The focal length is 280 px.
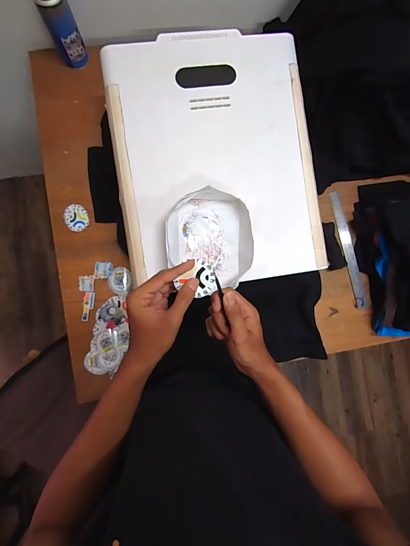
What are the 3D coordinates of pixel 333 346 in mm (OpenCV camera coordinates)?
(346, 199, 741)

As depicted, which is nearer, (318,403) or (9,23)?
(9,23)

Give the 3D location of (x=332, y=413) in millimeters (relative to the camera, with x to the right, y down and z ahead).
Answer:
(710, 787, 1535)

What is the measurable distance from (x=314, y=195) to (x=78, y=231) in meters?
0.561

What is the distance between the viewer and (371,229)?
0.709 m

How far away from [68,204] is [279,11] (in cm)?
74.2

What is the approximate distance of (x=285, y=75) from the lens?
1.878 ft

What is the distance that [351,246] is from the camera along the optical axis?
0.750 metres

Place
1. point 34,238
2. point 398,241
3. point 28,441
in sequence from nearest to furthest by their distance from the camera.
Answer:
point 398,241 → point 28,441 → point 34,238

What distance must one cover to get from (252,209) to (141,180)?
0.745 ft

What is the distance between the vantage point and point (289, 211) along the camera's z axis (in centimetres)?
56.6

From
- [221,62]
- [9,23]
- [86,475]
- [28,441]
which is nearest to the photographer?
[86,475]

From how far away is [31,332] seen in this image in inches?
57.42

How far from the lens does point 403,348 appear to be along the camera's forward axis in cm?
156.7

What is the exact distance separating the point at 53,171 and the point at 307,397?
157.8 cm

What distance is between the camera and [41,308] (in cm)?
148.2

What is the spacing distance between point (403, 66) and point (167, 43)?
0.455 m

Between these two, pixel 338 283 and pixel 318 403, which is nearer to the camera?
pixel 338 283

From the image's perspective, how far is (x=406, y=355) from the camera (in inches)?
61.68

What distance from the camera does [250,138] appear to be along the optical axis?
0.566 metres

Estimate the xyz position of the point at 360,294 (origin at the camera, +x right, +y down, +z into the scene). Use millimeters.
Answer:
(420, 59, 745)

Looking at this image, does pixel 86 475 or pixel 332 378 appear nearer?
pixel 86 475

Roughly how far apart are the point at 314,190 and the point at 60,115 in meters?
0.657
